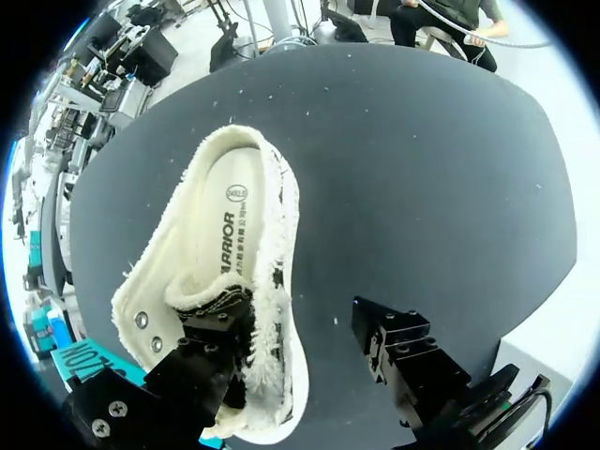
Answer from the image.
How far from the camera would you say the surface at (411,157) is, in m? 0.140 m
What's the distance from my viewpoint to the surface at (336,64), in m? 0.152 m
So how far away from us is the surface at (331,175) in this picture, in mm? 147 mm
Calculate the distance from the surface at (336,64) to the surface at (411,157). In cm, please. 12.7 cm
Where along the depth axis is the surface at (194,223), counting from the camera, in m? 0.110 m
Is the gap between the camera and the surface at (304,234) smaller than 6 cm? no
